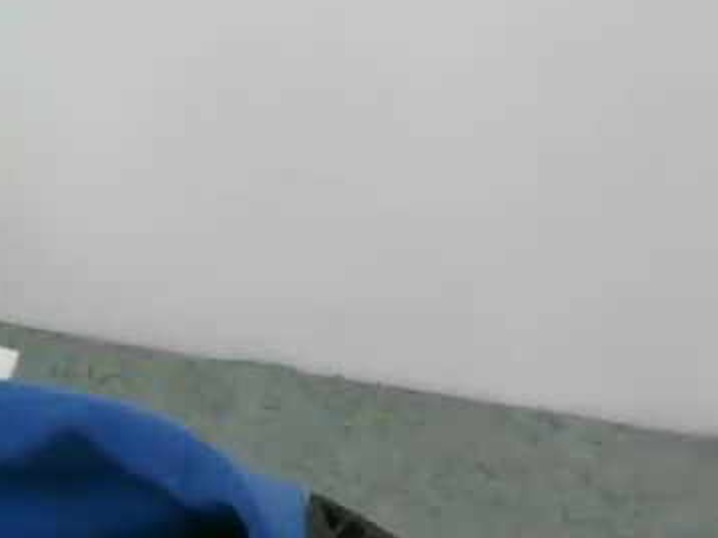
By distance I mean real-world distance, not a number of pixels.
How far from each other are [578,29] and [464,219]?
0.424 ft

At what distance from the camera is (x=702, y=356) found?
0.654 metres

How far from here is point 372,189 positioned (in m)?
0.552

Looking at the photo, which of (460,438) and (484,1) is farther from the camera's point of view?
(460,438)

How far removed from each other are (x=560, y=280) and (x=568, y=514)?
6.06 inches

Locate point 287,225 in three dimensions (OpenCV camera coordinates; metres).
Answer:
(-0.044, -0.026, 0.563)

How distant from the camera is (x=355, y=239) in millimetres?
572

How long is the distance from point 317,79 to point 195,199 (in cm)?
10.4

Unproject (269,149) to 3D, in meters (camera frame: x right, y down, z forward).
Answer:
(-0.052, -0.069, 0.532)

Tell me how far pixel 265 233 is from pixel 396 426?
0.148m

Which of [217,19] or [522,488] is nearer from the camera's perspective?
[217,19]

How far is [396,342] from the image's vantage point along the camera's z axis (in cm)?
62.2

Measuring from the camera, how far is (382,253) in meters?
0.579

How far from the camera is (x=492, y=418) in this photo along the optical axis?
0.608 m

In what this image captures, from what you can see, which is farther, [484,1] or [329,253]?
[329,253]

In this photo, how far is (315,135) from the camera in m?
0.529

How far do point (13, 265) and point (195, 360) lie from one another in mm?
125

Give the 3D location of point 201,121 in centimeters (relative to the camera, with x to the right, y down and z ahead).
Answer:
(-8.9, -8.3, 51.9)

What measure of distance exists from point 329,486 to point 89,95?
0.843ft

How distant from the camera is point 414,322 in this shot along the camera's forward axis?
2.012 feet

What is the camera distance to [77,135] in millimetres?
517
